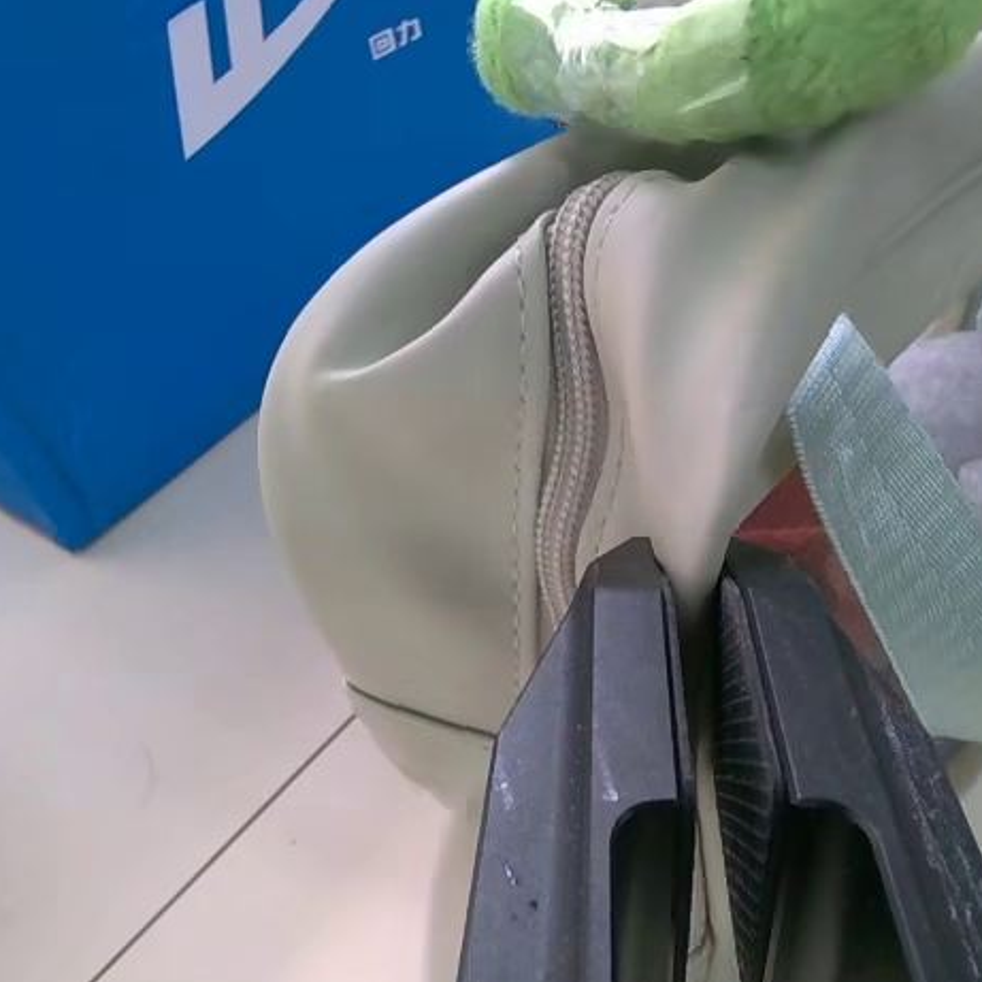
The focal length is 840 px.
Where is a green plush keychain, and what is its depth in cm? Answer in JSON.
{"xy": [714, 64], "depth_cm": 9.9}
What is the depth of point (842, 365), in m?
0.106
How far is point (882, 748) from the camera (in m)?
0.067
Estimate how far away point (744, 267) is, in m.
0.102
